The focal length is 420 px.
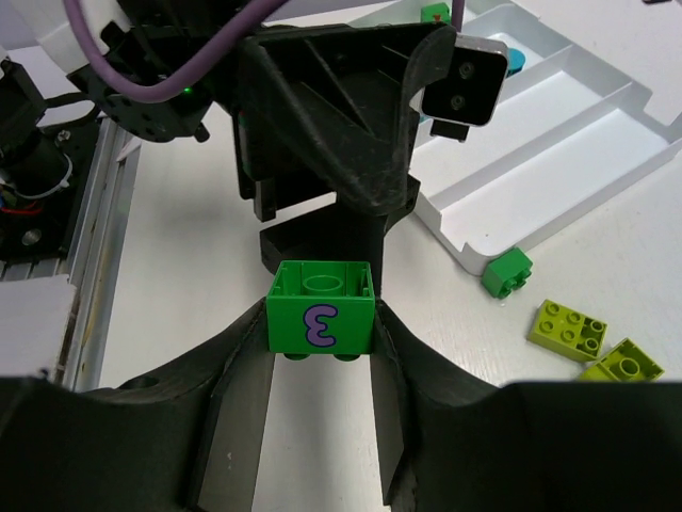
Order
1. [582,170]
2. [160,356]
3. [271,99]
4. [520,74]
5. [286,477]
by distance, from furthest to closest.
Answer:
[520,74] → [582,170] → [160,356] → [286,477] → [271,99]

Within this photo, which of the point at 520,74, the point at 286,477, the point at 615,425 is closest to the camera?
the point at 615,425

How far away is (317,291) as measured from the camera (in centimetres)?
13.3

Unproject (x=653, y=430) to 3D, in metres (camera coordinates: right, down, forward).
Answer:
(0.024, 0.013, 0.032)

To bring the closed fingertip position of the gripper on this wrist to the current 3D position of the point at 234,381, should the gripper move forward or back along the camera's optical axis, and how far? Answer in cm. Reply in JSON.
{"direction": "back", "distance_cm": 6.4}

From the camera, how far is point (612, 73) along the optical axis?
17.10 inches

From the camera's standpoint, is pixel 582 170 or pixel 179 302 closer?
pixel 179 302

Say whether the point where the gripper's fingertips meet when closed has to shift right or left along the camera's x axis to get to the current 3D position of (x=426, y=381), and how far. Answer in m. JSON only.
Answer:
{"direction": "right", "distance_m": 0.022}

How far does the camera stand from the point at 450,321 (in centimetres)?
35.0

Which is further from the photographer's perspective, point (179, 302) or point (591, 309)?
point (179, 302)

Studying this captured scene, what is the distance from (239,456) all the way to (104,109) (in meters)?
0.26

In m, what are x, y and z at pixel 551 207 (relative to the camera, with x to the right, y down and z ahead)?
(0.200, -0.052, 0.394)

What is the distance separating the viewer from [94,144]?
1.636 ft

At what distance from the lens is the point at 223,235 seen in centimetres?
42.0

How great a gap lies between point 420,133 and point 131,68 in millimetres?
295

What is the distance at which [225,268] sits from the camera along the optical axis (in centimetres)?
40.0

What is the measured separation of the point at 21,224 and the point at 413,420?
52.1 cm

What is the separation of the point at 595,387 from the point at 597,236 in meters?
0.40

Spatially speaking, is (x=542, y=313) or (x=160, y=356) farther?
(x=160, y=356)

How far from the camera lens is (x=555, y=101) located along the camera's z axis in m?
0.46

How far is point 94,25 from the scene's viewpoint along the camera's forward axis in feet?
0.71

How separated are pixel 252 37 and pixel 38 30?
16.6 cm

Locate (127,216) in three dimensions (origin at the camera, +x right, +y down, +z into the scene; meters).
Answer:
(-0.233, -0.050, 0.452)

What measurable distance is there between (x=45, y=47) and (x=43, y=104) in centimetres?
21.2

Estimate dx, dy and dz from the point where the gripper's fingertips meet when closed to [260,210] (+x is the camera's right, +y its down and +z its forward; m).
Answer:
(-0.034, -0.042, 0.059)

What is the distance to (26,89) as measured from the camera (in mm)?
378

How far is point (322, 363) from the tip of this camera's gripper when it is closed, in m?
0.21
